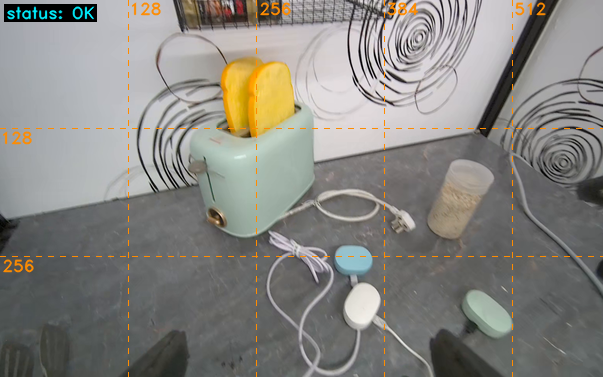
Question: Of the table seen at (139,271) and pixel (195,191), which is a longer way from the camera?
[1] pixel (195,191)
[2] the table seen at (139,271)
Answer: [1]

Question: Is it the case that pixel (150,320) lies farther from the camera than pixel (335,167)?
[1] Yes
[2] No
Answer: [2]

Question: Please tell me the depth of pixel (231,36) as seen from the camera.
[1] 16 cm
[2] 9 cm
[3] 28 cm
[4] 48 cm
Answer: [4]

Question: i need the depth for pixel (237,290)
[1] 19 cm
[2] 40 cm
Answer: [2]

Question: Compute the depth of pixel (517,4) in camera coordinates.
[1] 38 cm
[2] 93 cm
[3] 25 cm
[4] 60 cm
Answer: [4]

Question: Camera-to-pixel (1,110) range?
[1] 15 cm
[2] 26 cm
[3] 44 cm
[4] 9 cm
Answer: [3]

